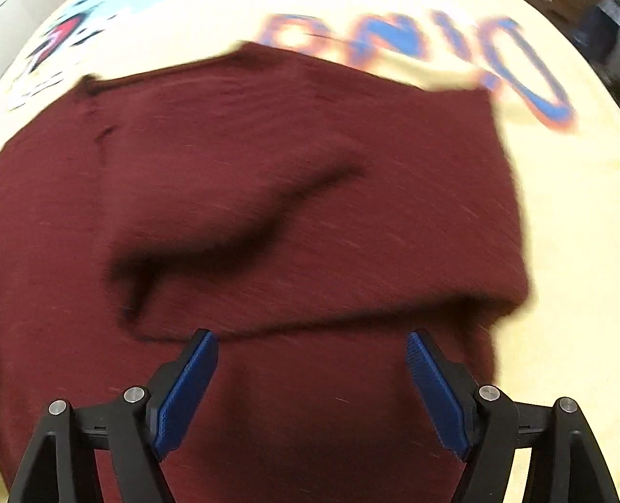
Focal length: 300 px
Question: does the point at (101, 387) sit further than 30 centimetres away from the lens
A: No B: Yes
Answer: A

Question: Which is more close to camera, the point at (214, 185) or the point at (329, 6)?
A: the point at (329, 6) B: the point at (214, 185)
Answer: B

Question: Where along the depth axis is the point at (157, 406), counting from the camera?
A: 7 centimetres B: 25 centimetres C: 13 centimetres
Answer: A

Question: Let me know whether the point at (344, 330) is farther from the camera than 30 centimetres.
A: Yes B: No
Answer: B

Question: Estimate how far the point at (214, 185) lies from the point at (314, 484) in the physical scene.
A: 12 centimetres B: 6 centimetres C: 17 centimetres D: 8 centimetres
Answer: C

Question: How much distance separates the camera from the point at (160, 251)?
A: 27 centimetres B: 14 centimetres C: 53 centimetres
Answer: B

